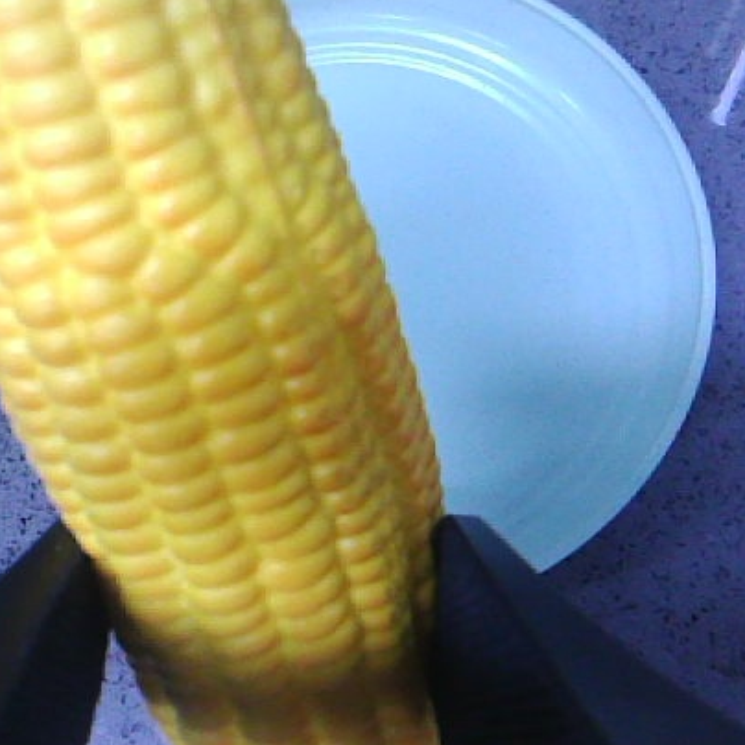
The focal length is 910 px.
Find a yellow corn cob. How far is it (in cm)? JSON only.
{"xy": [106, 113], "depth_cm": 7.9}
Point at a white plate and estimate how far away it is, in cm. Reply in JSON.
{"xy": [524, 174], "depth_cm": 26.8}
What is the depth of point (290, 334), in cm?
8.9
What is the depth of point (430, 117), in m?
0.28
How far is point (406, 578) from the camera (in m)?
0.11
